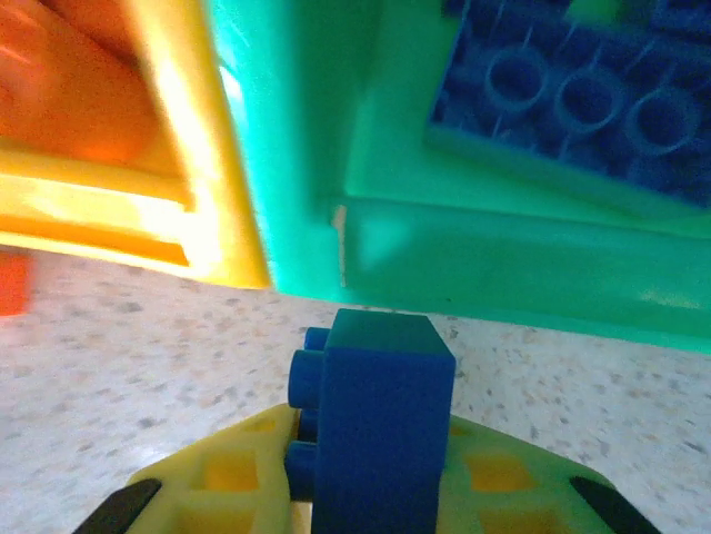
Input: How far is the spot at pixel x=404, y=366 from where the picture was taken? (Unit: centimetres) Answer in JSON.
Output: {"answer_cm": 6.6}
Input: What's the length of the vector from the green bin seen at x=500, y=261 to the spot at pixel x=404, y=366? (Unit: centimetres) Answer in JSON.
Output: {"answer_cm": 2.9}
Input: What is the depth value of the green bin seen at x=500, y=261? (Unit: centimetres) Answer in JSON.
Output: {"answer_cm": 8.1}
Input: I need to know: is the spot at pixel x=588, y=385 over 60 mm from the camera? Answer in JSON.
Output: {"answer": true}
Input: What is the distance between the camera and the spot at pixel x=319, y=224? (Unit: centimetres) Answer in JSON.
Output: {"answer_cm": 7.7}
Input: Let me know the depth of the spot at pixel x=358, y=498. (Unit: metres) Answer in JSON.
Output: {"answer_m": 0.068}
